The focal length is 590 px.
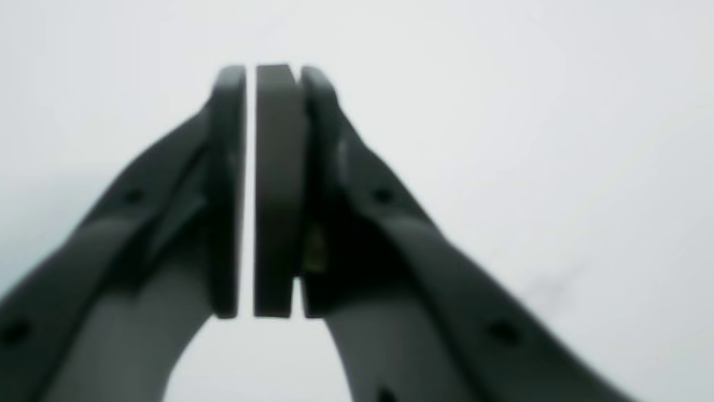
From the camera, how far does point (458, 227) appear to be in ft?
0.623

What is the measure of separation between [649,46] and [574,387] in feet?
0.469

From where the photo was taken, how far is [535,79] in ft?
0.598

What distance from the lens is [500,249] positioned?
0.617ft

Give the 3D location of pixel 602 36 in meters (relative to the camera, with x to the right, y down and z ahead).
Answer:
(0.070, -0.048, 0.178)

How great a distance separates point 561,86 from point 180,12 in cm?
12.9

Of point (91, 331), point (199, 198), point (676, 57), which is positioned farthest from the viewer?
point (676, 57)

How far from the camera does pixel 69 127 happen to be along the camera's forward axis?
0.701 feet

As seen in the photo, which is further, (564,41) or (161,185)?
(564,41)

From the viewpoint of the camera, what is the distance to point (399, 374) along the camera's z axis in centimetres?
7.8

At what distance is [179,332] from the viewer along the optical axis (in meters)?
0.092

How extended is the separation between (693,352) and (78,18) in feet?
0.750

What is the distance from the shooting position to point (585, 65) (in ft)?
0.588

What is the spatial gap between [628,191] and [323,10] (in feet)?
0.349

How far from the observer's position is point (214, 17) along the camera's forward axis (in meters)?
0.198

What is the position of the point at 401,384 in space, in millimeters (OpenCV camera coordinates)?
(5, 23, 79)

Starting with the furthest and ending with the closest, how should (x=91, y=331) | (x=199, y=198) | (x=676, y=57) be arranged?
(x=676, y=57)
(x=199, y=198)
(x=91, y=331)

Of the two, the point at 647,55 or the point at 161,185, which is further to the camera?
the point at 647,55

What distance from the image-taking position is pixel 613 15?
177mm

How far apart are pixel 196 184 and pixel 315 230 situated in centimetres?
2.1

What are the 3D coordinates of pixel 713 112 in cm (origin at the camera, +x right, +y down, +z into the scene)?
(9.5, -2.5, 17.3)

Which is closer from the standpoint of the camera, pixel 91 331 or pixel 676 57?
pixel 91 331
